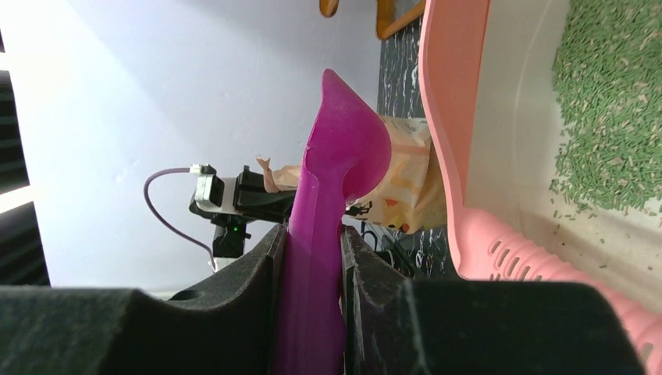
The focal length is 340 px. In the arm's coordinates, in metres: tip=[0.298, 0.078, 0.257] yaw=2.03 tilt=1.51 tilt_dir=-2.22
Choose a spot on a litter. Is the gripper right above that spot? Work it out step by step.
Litter: at (617, 94)
Going straight down, the gripper lands: right of the picture
Offset right in the picture ~ -0.045 m
Offset up in the picture ~ 0.109 m
Picture right, in the arm's axes = (cos(yaw), sin(yaw)) = (cos(2.03), sin(2.03)) = (-0.443, 0.896)
Picture up, in the arm's axes = (-sin(yaw), cos(yaw)) = (-0.896, -0.443)
Move = offset right * picture right + offset up * picture up = -0.045 * (-0.443, 0.896) + 0.109 * (-0.896, -0.443) = (-0.078, -0.089) m
Target = tip + move = (0.298, 0.078) + (-0.078, -0.089) = (0.220, -0.011) m
Length of the move = sqrt((-0.078)**2 + (-0.089)**2) = 0.118 m
Lined up (within 0.02 m)? 0.118 >= 0.02, so no
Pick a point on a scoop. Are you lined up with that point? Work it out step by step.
Scoop: at (337, 168)
Going straight down, the gripper lands: right of the picture
Offset right in the picture ~ -0.005 m
Offset up in the picture ~ 0.031 m
Picture right, in the arm's axes = (cos(yaw), sin(yaw)) = (cos(2.03), sin(2.03)) = (-0.443, 0.896)
Picture up, in the arm's axes = (-sin(yaw), cos(yaw)) = (-0.896, -0.443)
Move = offset right * picture right + offset up * picture up = -0.005 * (-0.443, 0.896) + 0.031 * (-0.896, -0.443) = (-0.026, -0.018) m
Target = tip + move = (0.298, 0.078) + (-0.026, -0.018) = (0.272, 0.060) m
Length of the move = sqrt((-0.026)**2 + (-0.018)**2) = 0.032 m
Lined up (within 0.02 m)? 0.032 >= 0.02, so no
